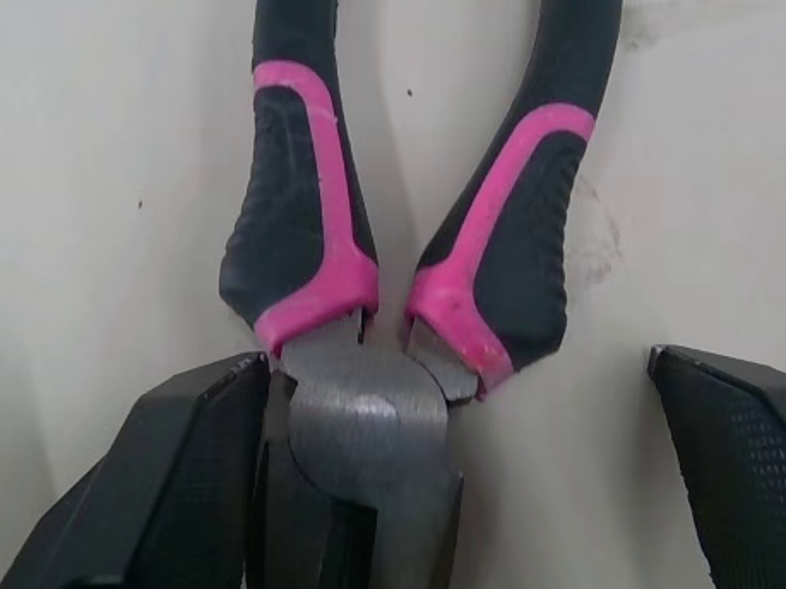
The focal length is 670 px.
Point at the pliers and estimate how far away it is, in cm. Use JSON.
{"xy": [360, 483], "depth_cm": 8.3}
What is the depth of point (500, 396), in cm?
10.7
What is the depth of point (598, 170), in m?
0.118
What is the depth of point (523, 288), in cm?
9.4
